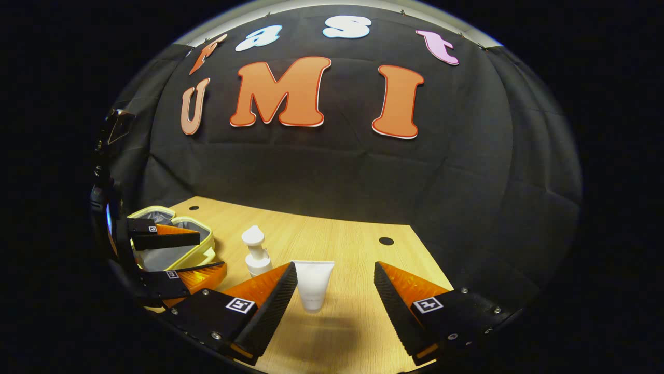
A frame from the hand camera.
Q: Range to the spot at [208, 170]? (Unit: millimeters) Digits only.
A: 588
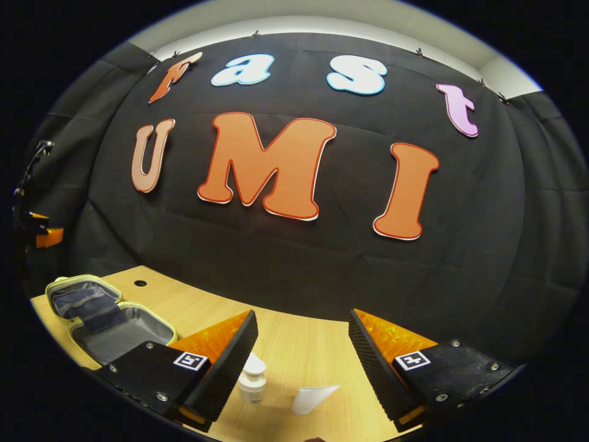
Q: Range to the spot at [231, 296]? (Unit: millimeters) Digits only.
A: 621
